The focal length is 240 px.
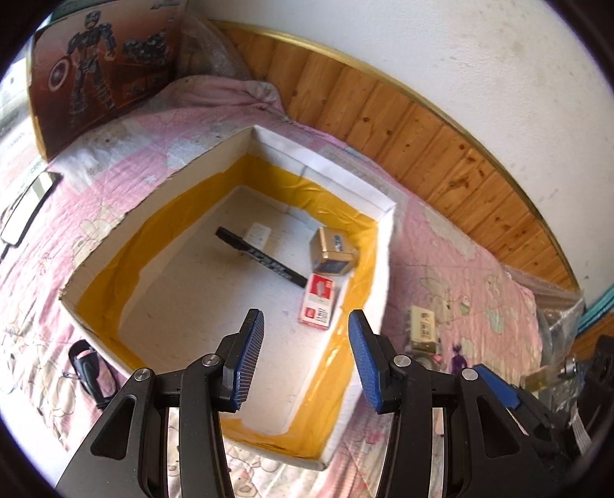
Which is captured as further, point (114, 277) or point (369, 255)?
point (369, 255)

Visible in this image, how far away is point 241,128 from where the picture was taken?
0.48 metres

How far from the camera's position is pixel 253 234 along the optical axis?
0.31 metres

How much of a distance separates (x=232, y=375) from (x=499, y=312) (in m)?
0.68

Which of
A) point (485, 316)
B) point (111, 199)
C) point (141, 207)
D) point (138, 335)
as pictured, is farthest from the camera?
point (485, 316)

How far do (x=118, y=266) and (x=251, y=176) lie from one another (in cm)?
23.9

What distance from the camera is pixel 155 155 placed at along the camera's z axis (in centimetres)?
35.4

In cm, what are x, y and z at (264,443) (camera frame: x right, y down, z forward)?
(-2.9, 13.7, 13.0)

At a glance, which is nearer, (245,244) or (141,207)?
(141,207)

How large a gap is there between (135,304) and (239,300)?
0.429 ft

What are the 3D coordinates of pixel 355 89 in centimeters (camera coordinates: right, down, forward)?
(12.4, -39.4, 45.7)

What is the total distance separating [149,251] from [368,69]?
559mm

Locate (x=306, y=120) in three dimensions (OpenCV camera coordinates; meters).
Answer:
(0.006, -0.359, 0.565)

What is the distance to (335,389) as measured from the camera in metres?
0.18

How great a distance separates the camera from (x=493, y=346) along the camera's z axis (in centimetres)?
38.7

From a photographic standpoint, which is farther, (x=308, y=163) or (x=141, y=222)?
(x=308, y=163)

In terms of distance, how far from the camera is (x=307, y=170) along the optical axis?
305 millimetres

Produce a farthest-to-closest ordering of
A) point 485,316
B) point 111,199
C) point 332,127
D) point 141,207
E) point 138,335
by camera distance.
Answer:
point 332,127 → point 485,316 → point 111,199 → point 138,335 → point 141,207

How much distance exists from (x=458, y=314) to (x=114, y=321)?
56.1 cm

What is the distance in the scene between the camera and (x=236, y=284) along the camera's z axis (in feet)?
0.94

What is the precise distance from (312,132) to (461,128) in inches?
15.22

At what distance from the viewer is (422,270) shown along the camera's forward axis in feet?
1.39

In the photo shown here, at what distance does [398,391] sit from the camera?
64 mm
